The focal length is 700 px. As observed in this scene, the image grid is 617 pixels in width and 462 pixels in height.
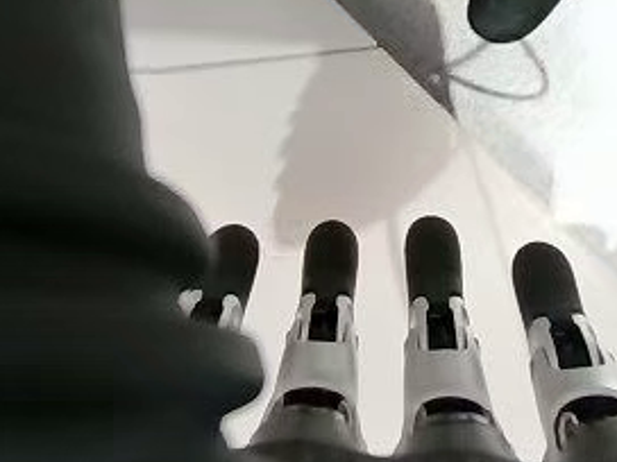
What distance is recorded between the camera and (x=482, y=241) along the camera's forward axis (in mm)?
403

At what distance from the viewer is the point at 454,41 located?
597mm

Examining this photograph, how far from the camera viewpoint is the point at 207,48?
321 millimetres

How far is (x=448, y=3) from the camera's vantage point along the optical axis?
0.591 meters

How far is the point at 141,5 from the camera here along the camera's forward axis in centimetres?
30.4

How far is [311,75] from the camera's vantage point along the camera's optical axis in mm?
394

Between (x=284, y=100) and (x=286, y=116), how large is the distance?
0.015 m

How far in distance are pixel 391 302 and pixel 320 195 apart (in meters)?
0.053

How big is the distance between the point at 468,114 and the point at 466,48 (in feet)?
0.190

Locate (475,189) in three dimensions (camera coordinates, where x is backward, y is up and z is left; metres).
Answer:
(-0.459, 0.027, -0.108)

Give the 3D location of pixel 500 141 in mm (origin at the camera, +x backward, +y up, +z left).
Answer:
(-607, 77, -167)

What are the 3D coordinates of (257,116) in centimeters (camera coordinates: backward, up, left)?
(-31.2, 5.1, 2.3)

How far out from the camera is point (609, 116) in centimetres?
57.4

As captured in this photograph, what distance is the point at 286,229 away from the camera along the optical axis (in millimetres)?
266

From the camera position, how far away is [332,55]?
445 mm
